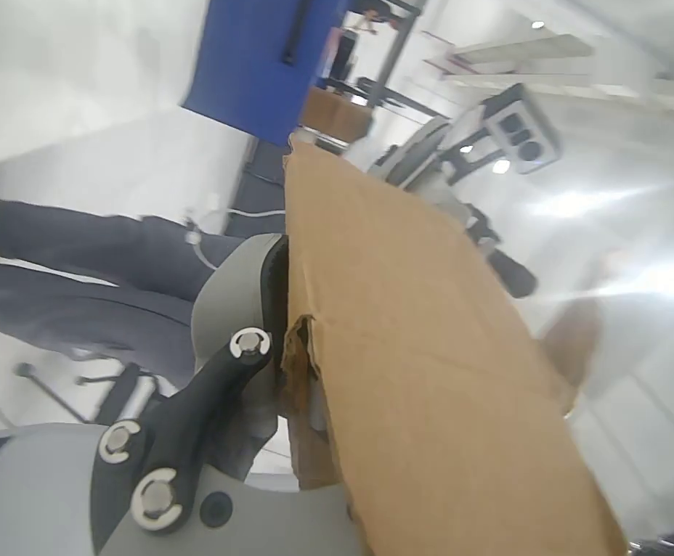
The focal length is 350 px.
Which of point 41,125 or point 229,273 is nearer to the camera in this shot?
point 229,273

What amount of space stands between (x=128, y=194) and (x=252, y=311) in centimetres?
205.3

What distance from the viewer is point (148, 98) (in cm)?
40.6

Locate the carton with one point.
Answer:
(417,358)

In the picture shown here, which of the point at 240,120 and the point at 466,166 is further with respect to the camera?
the point at 240,120

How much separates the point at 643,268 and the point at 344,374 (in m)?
5.746

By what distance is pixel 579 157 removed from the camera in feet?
17.943

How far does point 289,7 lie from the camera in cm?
51.6

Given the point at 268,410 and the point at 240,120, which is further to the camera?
the point at 240,120

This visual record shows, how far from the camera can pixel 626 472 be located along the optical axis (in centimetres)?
383.1

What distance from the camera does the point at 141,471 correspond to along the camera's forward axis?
64mm

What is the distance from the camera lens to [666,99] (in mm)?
4337

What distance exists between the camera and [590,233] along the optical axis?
5053 millimetres

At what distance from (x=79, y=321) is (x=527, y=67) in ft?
25.485

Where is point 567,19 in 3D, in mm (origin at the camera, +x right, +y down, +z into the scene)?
(2974, -3305, 4440)

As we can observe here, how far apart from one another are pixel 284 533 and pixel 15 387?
6.188ft

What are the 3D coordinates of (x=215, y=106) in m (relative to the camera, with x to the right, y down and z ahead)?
(-0.205, -0.292, 0.559)

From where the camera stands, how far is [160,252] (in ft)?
2.906
